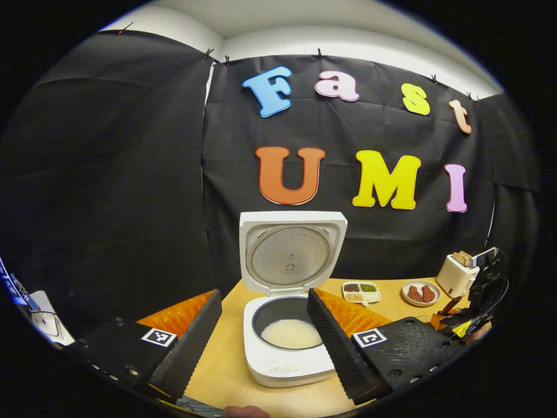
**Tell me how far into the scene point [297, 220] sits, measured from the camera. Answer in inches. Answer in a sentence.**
In camera coordinates, point [297, 220] has a depth of 14.2 in.

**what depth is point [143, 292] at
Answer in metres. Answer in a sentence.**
The camera sees point [143, 292] at a depth of 0.523 m.

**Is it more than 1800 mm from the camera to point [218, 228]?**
Nope.

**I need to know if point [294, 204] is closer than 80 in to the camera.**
Yep.

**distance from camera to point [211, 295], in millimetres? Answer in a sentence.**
The estimated depth of point [211, 295] from the camera is 128 mm.

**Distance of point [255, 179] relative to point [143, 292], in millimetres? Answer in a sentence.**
The distance of point [143, 292] from point [255, 179] is about 747 mm.

